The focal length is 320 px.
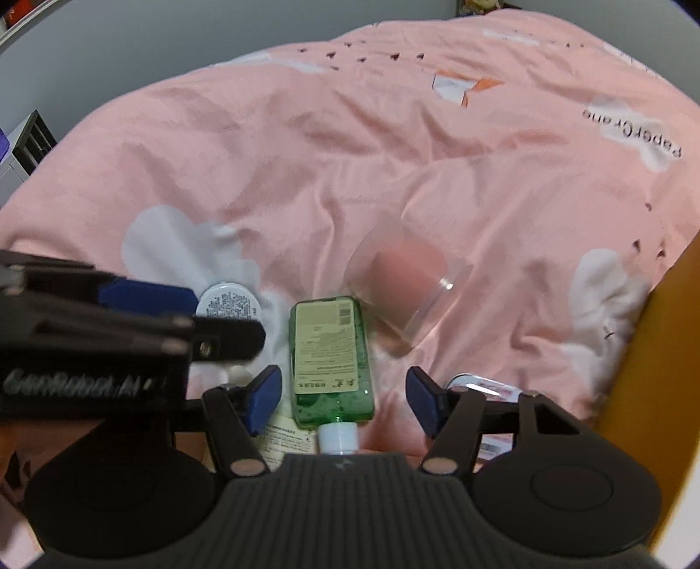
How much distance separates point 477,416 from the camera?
7.8cm

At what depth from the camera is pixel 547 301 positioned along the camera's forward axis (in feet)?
0.59

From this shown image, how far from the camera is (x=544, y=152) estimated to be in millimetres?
226

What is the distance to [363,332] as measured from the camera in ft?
0.64

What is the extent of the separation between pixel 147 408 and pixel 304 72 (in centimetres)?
27.0

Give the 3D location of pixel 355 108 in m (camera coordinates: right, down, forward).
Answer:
(0.008, -0.159, 0.250)

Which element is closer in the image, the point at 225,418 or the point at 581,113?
the point at 225,418

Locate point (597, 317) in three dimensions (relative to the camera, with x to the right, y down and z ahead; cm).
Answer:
(17.4, 1.6, 17.8)

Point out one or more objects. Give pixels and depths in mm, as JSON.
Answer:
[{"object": "rumpled pink bedspread", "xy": [306, 153], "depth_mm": 228}, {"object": "green bottle", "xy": [330, 350], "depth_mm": 187}]

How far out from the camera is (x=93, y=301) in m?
0.12

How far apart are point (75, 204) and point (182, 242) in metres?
0.08

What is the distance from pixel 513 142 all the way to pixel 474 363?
8.10 inches

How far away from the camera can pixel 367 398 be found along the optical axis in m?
0.17

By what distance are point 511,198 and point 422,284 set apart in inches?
4.62

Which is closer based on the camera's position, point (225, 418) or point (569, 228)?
point (225, 418)

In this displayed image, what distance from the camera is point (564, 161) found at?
22.0 cm

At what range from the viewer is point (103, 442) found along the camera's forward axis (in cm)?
5.3

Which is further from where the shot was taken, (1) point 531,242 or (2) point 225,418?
(1) point 531,242
